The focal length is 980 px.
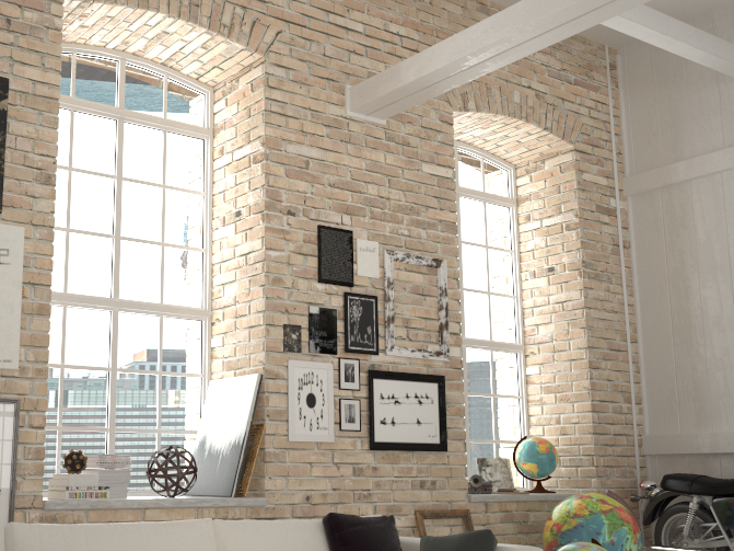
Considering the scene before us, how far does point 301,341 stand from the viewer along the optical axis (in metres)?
6.28

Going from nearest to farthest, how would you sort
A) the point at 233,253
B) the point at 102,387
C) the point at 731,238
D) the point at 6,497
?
the point at 6,497
the point at 102,387
the point at 233,253
the point at 731,238

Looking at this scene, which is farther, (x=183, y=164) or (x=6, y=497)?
(x=183, y=164)

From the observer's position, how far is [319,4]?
22.7ft

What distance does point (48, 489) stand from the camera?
527 centimetres

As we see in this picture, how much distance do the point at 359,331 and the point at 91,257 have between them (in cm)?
185

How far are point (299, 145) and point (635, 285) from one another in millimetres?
3624

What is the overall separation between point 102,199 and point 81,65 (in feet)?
3.03

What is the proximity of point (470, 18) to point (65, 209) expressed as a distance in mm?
3695

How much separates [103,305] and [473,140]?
3819mm

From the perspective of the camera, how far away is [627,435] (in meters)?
8.34

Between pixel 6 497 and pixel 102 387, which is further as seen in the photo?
pixel 102 387

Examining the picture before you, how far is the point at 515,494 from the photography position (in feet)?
24.0

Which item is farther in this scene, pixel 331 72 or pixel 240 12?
pixel 331 72

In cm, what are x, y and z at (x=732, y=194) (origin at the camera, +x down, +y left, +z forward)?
(-65, -290, 820)

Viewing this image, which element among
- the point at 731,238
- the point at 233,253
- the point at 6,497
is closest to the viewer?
the point at 6,497

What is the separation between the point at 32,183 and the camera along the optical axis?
5.27 m

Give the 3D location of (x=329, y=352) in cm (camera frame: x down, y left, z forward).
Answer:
(50, 25, 642)

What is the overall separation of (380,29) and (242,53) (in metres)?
1.26

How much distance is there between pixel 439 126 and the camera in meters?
7.50

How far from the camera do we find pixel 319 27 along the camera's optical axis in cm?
687

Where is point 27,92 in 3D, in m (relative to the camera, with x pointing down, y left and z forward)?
(-1.03, 1.91, 5.34)

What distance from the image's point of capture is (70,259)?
20.0 feet
